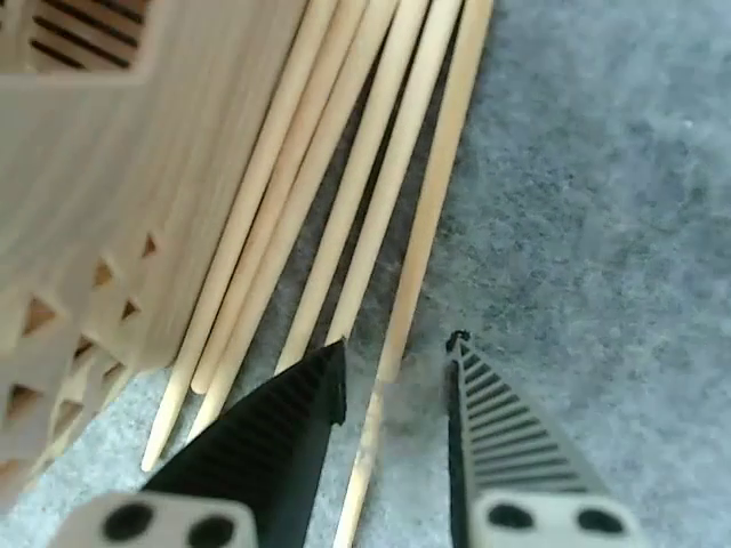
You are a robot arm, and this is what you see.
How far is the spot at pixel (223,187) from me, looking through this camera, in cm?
12.1

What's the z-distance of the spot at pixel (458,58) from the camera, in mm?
114

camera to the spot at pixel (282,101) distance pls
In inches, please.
4.9

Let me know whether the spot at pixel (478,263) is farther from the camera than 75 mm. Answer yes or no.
Yes

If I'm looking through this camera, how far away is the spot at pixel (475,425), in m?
0.096

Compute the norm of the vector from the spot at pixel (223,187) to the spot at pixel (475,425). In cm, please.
7.7

